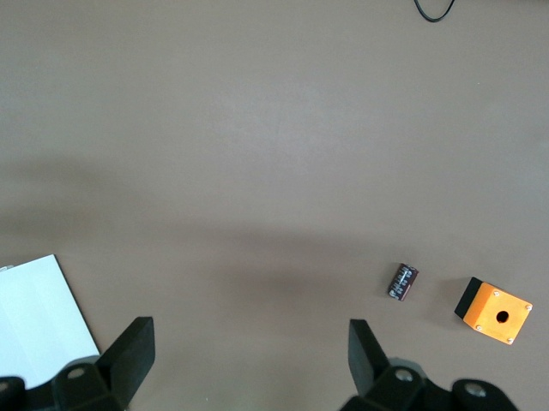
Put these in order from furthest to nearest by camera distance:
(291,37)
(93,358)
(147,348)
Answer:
(93,358) > (291,37) > (147,348)

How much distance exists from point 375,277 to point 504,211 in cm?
25.9

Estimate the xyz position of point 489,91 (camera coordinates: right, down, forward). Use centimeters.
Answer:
(36.6, -20.0, 56.6)

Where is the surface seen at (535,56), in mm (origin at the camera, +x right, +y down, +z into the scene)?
(439, -254, 558)

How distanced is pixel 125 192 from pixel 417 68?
21.94 inches

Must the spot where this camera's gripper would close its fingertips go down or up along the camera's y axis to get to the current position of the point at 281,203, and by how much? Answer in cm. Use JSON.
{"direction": "up", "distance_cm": 6.6}

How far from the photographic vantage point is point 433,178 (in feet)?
1.919

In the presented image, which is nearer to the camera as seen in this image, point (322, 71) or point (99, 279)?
point (322, 71)

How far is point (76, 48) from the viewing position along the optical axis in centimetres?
57.3

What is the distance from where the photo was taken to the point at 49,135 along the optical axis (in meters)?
0.591

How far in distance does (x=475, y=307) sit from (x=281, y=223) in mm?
367

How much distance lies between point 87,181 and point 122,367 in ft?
1.872

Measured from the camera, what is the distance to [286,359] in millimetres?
628

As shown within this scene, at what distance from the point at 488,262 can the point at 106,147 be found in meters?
0.721

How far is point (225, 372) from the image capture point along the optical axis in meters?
0.635

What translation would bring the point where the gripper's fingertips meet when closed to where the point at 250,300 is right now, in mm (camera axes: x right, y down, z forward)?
(-39, 116, 453)

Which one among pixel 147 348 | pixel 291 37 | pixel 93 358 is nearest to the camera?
pixel 147 348

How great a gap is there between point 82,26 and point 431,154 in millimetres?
646

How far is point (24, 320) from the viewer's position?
50.5 cm

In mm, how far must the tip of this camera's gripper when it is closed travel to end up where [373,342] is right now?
63

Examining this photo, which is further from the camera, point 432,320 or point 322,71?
point 432,320

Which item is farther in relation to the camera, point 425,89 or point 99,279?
point 99,279

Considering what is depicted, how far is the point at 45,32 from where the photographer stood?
57.1cm

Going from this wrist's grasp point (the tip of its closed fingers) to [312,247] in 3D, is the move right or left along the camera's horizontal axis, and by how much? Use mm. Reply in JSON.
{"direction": "right", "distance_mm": 76}

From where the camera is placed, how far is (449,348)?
0.620 meters

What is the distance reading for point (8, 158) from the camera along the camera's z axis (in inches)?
23.54

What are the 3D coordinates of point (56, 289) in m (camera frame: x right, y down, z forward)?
(-0.393, 0.148, 0.586)
